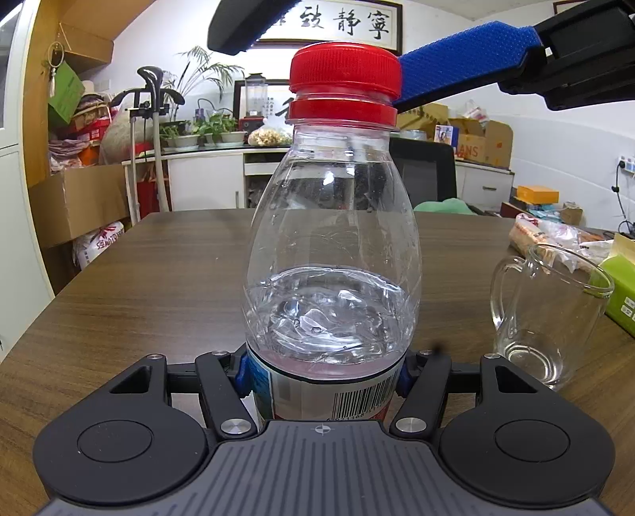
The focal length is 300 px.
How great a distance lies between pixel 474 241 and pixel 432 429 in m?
0.460

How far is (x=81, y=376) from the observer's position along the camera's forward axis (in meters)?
0.151

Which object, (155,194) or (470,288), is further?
(155,194)

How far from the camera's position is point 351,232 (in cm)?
7.9

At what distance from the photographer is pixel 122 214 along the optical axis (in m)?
1.327

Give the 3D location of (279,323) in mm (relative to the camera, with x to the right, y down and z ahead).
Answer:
(-13, 16, 86)

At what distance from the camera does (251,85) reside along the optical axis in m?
1.489

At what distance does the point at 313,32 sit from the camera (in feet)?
4.954

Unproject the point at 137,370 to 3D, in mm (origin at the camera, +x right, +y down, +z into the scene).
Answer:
(-59, 33, 77)

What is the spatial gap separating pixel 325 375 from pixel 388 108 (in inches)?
3.05

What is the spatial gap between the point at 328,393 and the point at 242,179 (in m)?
1.415

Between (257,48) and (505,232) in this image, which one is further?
(257,48)

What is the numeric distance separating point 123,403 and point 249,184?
1507 mm

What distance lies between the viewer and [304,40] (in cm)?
153.0

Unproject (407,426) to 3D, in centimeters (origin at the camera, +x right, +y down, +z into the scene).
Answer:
(2.1, 3.8, 6.3)

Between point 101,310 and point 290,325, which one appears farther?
point 101,310

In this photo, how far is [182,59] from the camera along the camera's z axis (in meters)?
1.445

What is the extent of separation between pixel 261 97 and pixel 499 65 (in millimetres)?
1809

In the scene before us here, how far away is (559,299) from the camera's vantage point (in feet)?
0.445

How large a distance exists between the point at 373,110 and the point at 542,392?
3.54 inches

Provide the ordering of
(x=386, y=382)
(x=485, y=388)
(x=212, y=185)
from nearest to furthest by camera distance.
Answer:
(x=485, y=388), (x=386, y=382), (x=212, y=185)

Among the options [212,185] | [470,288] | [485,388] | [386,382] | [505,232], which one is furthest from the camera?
[212,185]

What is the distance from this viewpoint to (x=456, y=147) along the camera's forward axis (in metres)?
1.688
